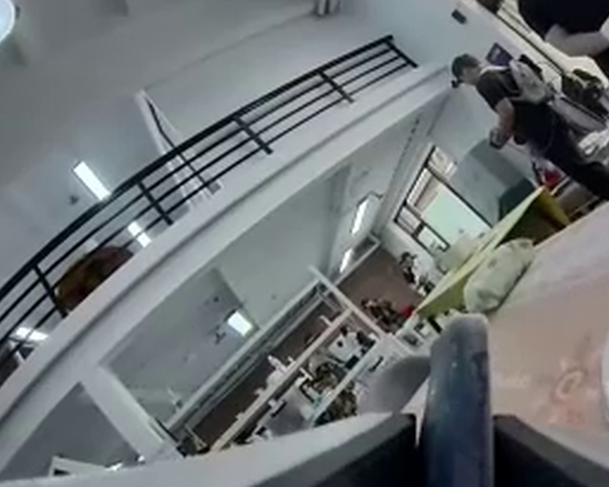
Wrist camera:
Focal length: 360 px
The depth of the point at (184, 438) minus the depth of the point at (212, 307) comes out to -1.5 m.
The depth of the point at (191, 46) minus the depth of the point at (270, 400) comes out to 1.5 m.
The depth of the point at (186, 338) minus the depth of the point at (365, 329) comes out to 1.3 m.
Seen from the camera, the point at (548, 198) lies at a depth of 1.5 m.
